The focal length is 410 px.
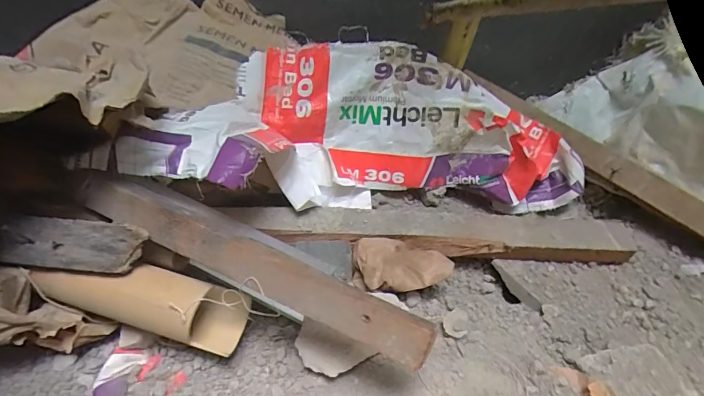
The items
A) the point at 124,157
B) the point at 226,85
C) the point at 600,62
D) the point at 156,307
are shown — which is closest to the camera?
the point at 156,307

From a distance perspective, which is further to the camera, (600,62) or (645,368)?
(600,62)

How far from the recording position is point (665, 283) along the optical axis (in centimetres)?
59.6

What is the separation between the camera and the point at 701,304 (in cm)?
57.3

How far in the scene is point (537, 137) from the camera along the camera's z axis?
70.7 cm

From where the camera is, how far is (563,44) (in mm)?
893

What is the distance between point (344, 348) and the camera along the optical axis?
0.463 m

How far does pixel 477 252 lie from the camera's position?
59.9 centimetres

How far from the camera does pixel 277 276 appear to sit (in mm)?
405

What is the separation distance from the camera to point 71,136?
489 millimetres

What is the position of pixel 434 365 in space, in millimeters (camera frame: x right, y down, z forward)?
(95, 192, 473)

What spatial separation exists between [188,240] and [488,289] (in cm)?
43.4

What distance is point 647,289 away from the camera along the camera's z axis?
23.28 inches

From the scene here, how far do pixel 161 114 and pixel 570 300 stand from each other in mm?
604

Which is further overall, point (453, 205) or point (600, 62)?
point (600, 62)

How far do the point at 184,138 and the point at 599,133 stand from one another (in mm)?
693

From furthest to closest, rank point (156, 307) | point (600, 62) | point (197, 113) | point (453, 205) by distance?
point (600, 62)
point (453, 205)
point (197, 113)
point (156, 307)

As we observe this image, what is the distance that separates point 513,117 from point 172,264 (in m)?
0.580

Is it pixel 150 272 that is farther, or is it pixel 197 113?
pixel 197 113

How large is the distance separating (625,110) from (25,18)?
3.470 ft

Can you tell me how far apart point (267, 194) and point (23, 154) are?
0.944 ft

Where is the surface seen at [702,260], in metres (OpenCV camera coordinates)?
(0.515, 0.092, 0.607)

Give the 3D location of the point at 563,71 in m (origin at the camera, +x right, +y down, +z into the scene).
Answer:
(0.479, -0.286, 0.935)
